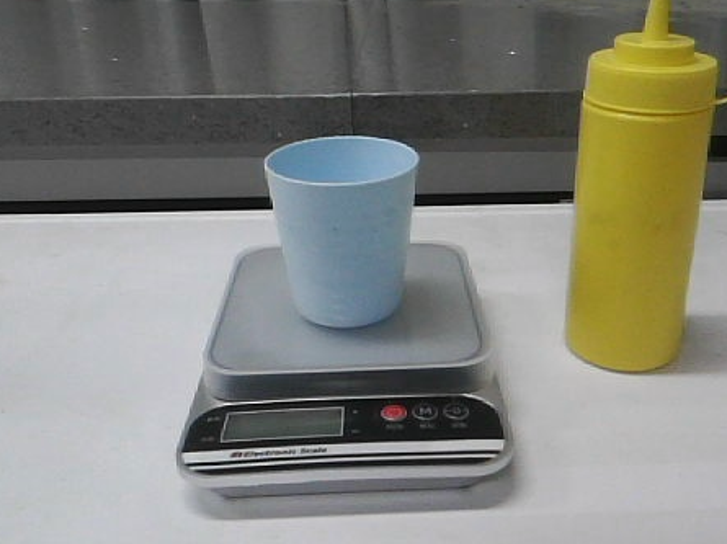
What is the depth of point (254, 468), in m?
0.337
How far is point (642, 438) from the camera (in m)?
0.384
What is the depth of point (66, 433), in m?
0.394
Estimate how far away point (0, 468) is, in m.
0.370
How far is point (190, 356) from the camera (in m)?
0.456
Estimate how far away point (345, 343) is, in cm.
40.6
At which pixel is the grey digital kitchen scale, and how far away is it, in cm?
(289, 404), 37.7 cm
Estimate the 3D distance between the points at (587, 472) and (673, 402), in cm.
7.7
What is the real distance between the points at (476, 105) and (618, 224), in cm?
25.6
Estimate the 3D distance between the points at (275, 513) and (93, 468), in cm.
9.3
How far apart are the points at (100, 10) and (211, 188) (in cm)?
70.9
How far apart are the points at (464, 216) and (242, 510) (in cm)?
35.8
